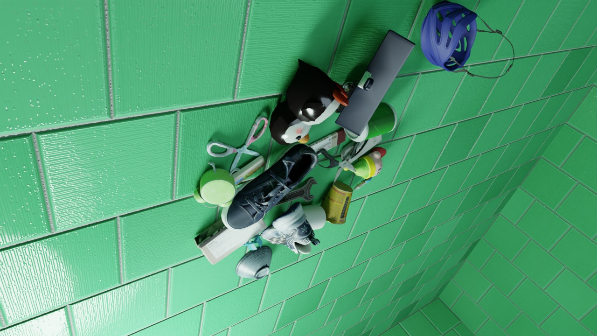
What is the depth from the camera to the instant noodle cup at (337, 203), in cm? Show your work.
Opposite edges: (341, 182), (330, 223)
Real size across the line of sight ≈ 13.5 cm
Size in pixels = sqrt((341 - 330)^2 + (223 - 182)^2) = 42 px
Focal length ≈ 430 px
Distance = focal length * real size / size in pixels = 430 * 13.5 / 42 = 138.2 cm
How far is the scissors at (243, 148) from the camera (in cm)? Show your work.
Opposite edges: (207, 152), (268, 121)
Real size across the line of sight ≈ 16.0 cm
Size in pixels = sqrt((268 - 207)^2 + (152 - 121)^2) = 68 px
Distance = focal length * real size / size in pixels = 430 * 16.0 / 68 = 101.2 cm
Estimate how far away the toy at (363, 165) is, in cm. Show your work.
Opposite edges: (384, 148), (354, 189)
Real size across the line of sight ≈ 16.2 cm
Size in pixels = sqrt((384 - 354)^2 + (189 - 148)^2) = 51 px
Distance = focal length * real size / size in pixels = 430 * 16.2 / 51 = 136.6 cm
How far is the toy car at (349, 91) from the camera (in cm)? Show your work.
Opposite edges: (351, 81), (335, 112)
Real size across the line of sight ≈ 8.8 cm
Size in pixels = sqrt((351 - 335)^2 + (112 - 81)^2) = 35 px
Distance = focal length * real size / size in pixels = 430 * 8.8 / 35 = 108.1 cm
